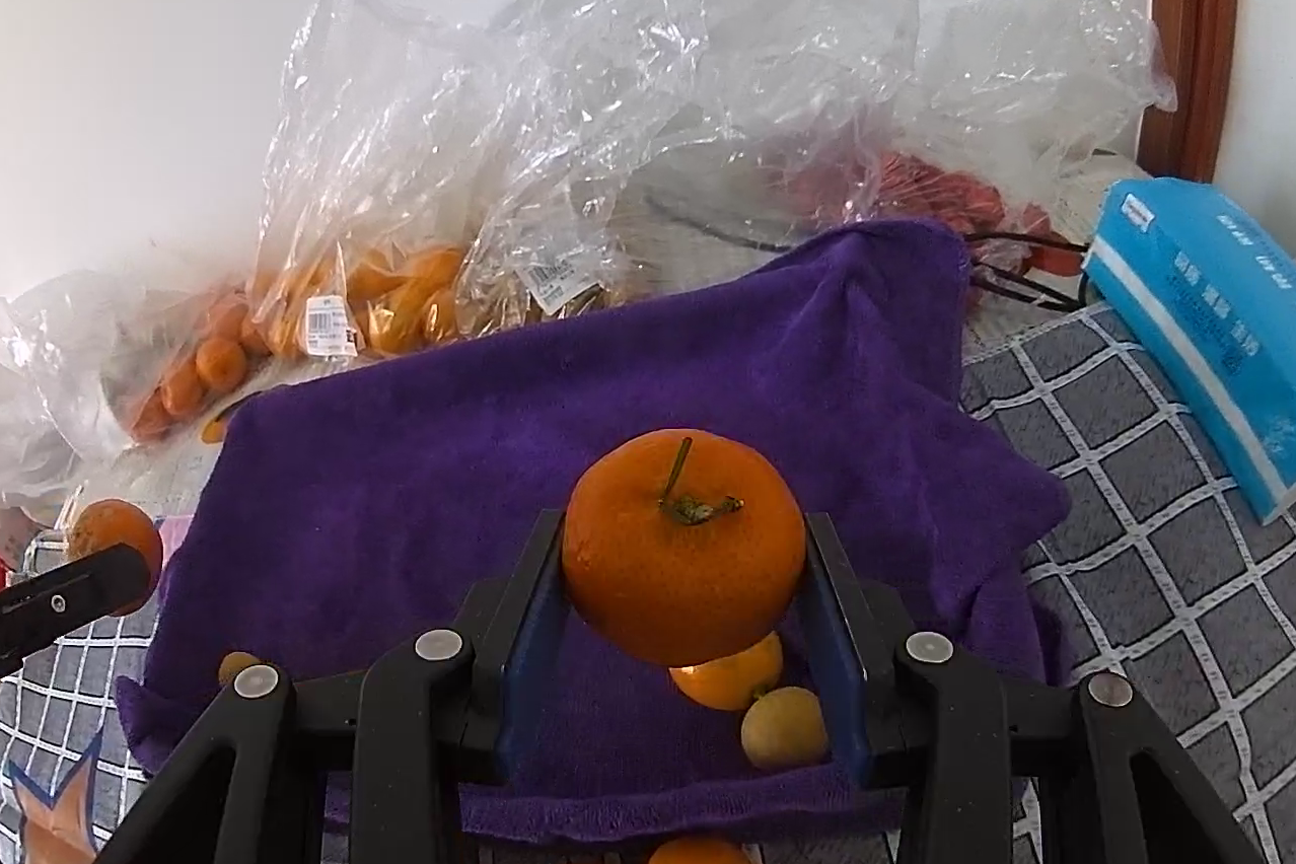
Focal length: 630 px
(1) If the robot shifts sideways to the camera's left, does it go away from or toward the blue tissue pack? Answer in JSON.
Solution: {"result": "away from"}
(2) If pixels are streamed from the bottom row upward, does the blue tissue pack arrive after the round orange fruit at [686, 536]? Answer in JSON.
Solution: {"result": "yes"}
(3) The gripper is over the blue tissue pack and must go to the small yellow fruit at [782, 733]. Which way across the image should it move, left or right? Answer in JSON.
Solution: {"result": "left"}
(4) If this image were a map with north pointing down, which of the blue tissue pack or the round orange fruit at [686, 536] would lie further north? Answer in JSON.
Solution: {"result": "the round orange fruit"}
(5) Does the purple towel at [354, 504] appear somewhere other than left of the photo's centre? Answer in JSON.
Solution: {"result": "no"}
